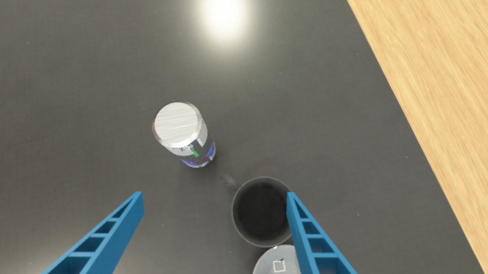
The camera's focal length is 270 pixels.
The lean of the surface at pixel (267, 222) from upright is 90 degrees.
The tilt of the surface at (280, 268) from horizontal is 0 degrees.
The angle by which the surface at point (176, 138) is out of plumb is 89 degrees.
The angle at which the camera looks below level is 74 degrees.
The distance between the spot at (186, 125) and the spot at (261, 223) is 18 centimeters.
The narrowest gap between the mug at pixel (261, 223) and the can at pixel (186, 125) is 3 centimeters.
